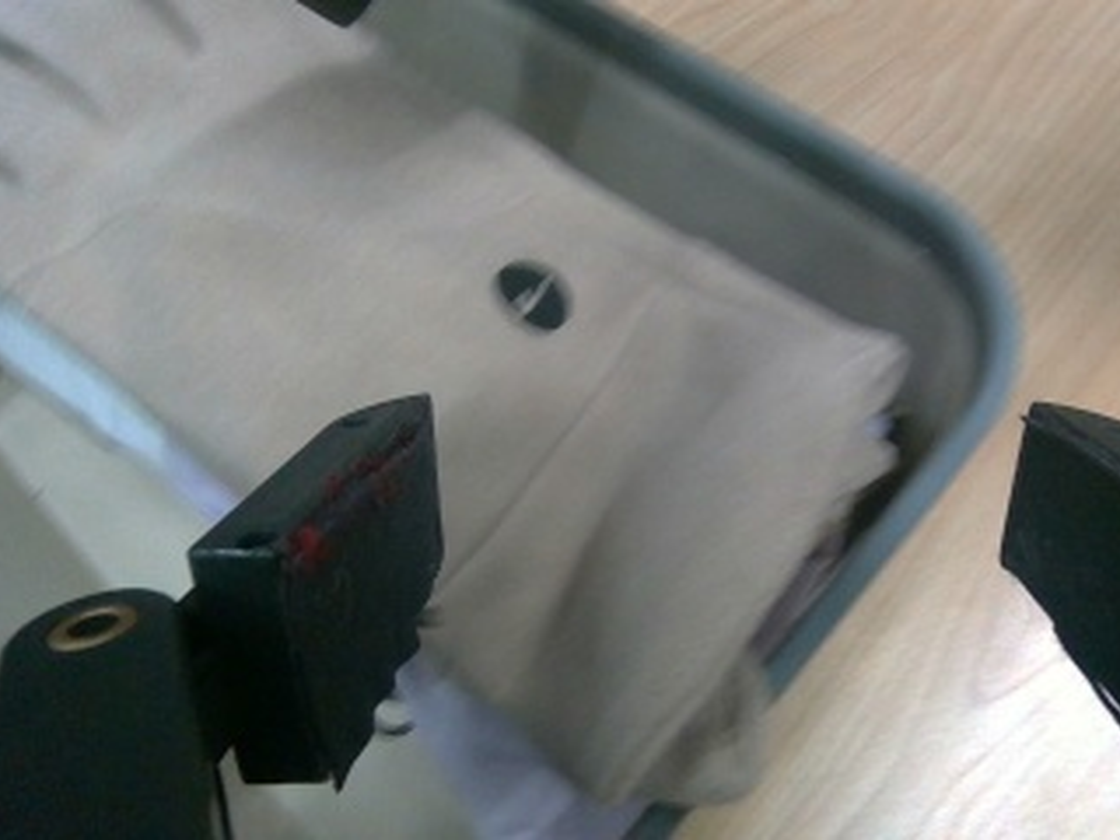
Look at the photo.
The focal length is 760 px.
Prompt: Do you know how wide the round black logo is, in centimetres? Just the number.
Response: 1.5

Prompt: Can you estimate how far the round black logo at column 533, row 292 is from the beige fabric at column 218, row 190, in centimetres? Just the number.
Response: 6.1

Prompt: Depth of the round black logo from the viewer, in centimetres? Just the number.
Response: 14.6

